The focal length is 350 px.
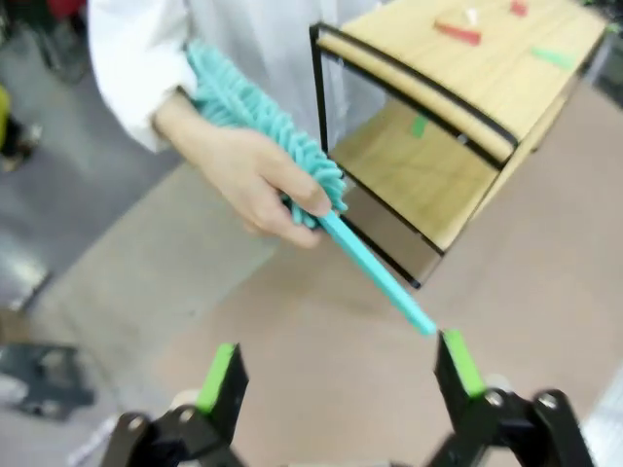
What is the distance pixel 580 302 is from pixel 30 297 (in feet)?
7.898

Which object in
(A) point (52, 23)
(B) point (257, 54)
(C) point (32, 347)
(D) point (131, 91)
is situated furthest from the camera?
(A) point (52, 23)

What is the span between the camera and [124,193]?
175.2cm

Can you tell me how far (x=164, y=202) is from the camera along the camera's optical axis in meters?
1.736

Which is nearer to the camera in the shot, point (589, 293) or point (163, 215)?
point (589, 293)

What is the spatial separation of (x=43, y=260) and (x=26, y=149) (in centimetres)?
112.6

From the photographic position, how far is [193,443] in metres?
0.083

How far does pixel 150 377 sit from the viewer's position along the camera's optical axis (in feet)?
4.544

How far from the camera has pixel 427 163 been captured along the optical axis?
0.436 metres

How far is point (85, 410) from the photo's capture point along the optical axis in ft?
4.324

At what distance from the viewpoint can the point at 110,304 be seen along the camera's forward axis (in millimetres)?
1542

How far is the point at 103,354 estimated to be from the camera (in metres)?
1.433

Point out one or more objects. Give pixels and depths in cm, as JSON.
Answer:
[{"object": "shelf", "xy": [458, 88], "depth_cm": 25.5}, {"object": "duster", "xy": [292, 146], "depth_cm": 28.9}]

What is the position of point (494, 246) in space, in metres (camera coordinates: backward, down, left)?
(-0.551, 0.012, -0.305)

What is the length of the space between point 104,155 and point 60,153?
476 millimetres

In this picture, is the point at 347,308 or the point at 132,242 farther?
the point at 132,242

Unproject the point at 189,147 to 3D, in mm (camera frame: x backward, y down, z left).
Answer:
(-281, -78, 107)

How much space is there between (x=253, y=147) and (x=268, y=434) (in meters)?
0.413
